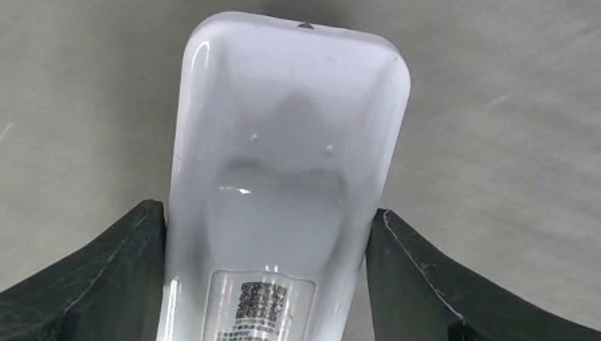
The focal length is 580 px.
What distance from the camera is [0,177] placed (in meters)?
0.16

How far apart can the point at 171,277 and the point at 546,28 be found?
122 millimetres

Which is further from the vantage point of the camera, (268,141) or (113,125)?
(113,125)

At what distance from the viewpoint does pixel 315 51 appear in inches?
4.65

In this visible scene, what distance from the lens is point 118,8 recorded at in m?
0.15

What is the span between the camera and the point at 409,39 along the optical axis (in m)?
0.16

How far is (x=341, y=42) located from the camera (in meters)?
0.12

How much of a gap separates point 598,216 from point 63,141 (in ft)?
0.54

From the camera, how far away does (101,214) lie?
16.7cm

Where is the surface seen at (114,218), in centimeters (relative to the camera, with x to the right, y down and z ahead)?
(-5.5, 1.4, 16.8)

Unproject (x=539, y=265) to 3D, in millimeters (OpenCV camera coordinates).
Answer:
(76, 30, 188)

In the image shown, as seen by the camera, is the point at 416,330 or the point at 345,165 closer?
the point at 416,330

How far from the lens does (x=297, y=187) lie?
126mm

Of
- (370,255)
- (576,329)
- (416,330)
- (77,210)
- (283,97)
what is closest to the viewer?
(576,329)

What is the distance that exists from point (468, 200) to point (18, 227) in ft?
0.44

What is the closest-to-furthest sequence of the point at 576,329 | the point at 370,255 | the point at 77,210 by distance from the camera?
the point at 576,329 → the point at 370,255 → the point at 77,210

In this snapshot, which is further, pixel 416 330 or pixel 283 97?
pixel 283 97

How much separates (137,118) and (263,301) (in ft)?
0.21

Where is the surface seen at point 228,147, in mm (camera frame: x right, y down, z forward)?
(-15, -5, 122)

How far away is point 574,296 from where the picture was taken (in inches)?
7.59

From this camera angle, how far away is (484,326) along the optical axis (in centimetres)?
7.6

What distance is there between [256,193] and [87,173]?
64 millimetres

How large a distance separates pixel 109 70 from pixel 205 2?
0.106ft
